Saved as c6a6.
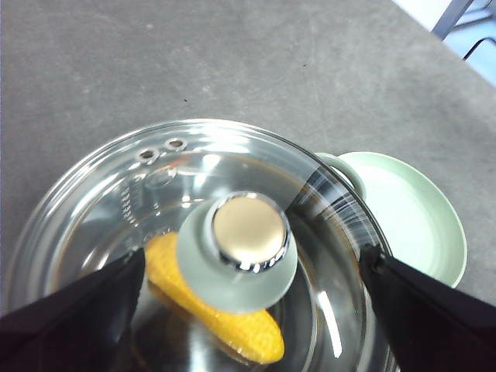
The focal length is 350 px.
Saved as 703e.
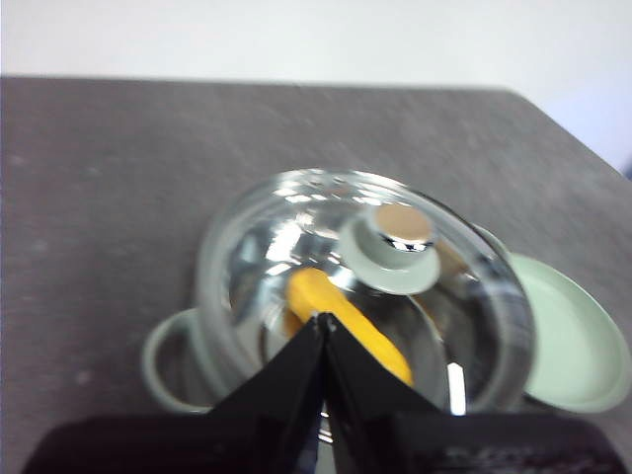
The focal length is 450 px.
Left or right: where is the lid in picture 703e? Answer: right
